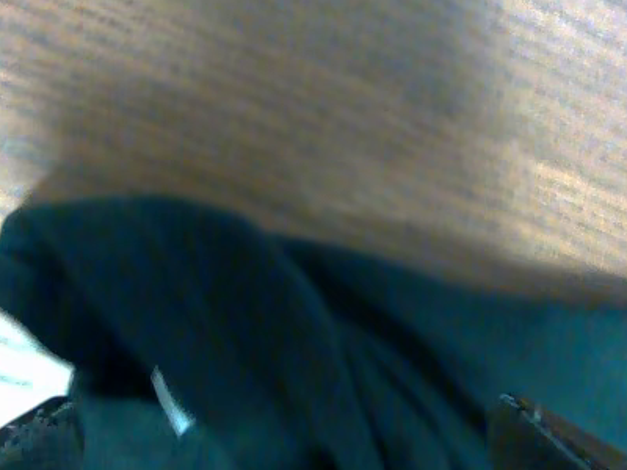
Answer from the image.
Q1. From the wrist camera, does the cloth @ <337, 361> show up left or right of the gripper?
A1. Right.

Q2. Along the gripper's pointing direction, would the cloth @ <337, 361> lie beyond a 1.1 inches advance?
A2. Yes.

